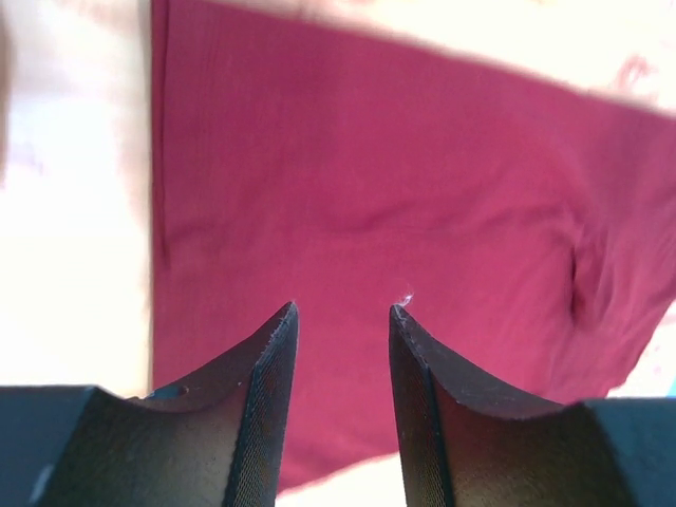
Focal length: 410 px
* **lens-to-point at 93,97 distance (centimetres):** 19.9
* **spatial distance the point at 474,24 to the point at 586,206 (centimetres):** 22.4
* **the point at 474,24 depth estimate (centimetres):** 27.7
